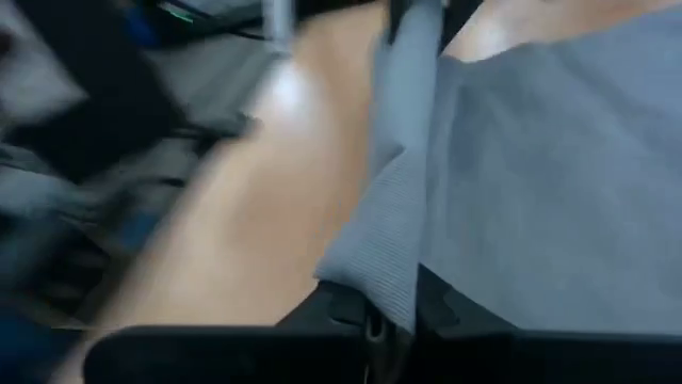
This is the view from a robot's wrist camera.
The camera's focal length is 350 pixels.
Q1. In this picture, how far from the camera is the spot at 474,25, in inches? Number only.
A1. 12.4

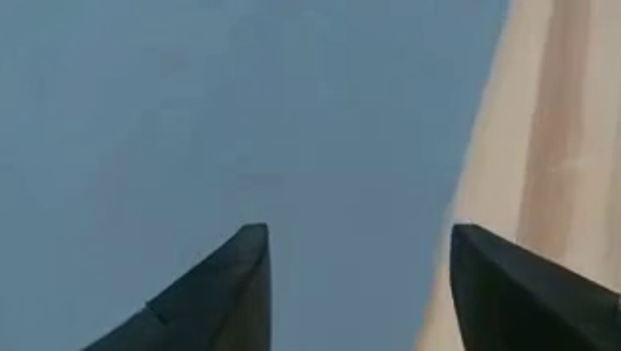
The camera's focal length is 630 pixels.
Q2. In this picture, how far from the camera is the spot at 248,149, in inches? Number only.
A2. 11.0

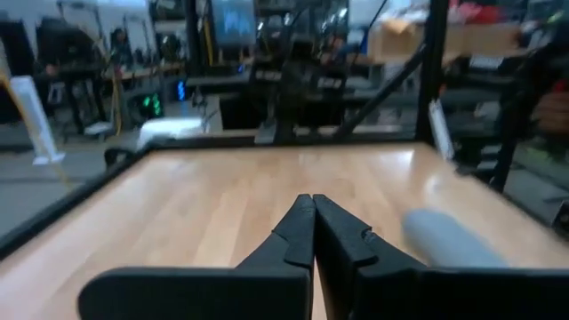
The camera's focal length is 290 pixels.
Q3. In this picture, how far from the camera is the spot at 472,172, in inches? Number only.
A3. 23.0

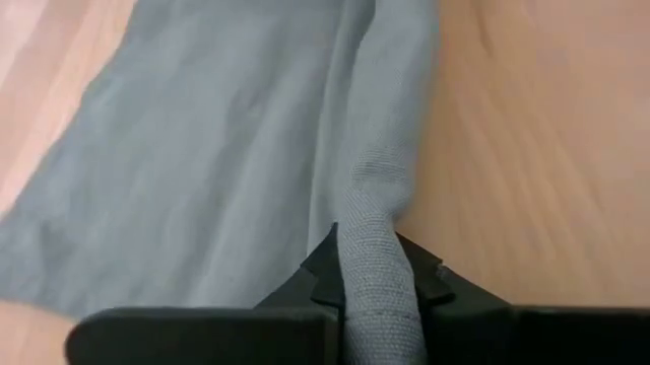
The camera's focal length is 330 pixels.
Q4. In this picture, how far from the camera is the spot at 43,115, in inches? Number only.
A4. 7.7

